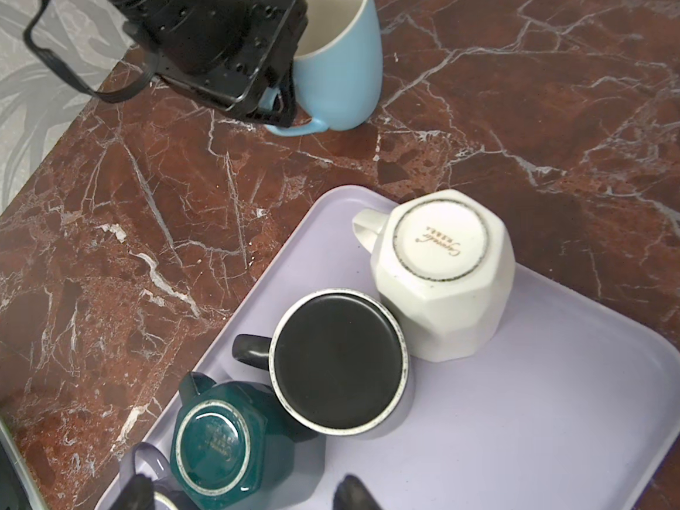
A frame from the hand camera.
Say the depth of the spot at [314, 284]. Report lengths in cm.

36 centimeters.

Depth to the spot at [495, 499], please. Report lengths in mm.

282 millimeters.

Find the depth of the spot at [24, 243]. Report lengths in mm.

453 millimeters.

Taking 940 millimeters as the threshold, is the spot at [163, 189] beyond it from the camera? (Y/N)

N.

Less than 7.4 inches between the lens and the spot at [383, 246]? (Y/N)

N.

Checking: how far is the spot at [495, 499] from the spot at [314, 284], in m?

0.19 meters.

